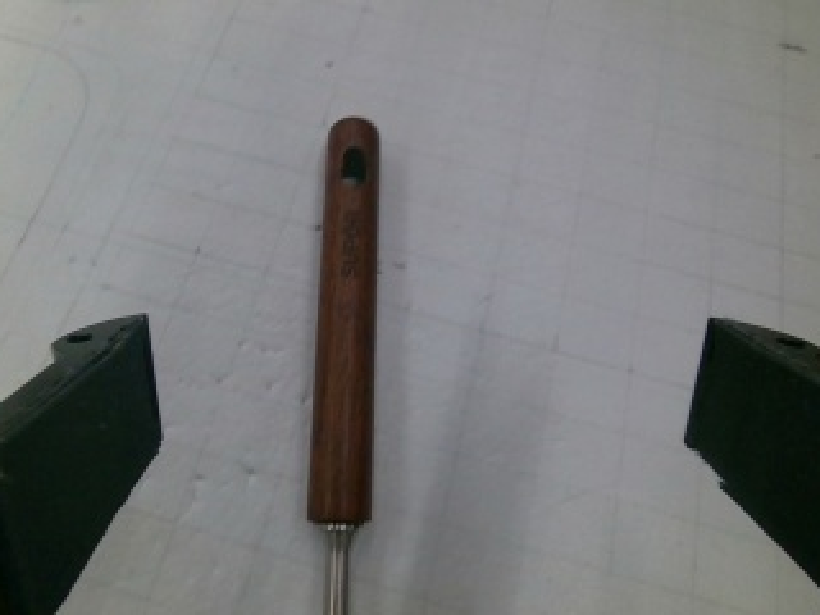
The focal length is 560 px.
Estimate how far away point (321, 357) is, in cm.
16.3
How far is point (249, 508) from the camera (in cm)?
15.6
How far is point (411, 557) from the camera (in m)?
0.154
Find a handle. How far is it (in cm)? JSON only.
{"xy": [342, 442], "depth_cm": 15.2}
